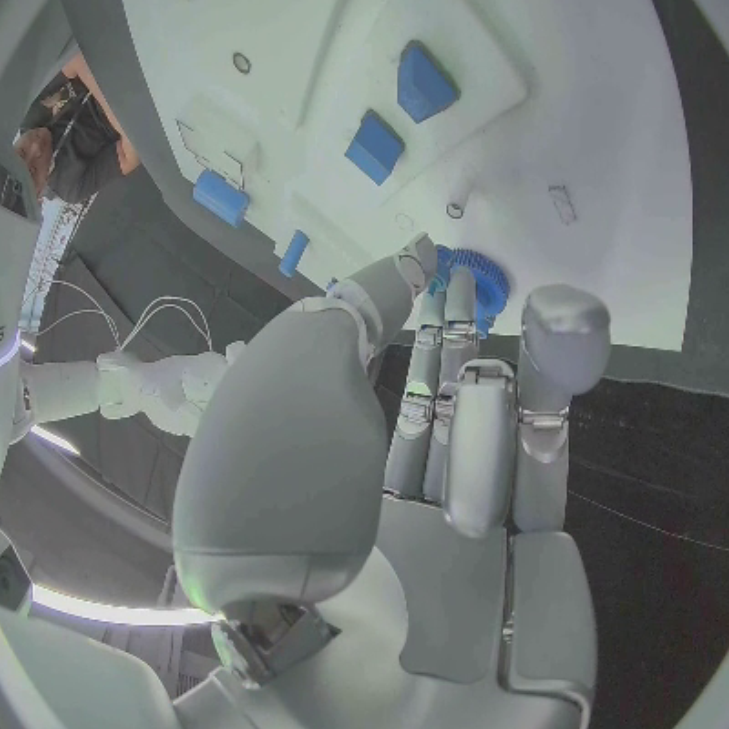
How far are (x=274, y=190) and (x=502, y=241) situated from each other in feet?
0.672

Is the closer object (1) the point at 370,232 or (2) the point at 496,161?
(2) the point at 496,161

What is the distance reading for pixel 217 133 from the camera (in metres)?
0.138

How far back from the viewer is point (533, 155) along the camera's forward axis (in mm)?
76

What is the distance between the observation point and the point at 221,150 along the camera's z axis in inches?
5.78

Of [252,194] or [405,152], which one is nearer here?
[405,152]

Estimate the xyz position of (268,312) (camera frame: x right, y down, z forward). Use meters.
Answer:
(-0.492, -0.211, 1.217)

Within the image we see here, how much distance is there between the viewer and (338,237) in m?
0.210

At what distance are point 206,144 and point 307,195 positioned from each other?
9.4 centimetres

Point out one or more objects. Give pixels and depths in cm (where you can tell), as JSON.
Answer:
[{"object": "board", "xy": [627, 190]}, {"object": "gear", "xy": [489, 281], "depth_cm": 14.1}]

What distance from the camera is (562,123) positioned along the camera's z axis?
5.7 cm

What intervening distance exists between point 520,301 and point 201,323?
53.60 inches

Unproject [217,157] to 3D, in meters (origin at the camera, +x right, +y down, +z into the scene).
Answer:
(-0.124, -0.136, 0.159)

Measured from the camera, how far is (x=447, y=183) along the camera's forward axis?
0.373 ft

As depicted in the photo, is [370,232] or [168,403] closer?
[370,232]

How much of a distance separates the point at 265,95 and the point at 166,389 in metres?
0.374

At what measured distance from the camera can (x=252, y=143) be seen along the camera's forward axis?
15.2cm

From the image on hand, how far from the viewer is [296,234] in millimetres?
227
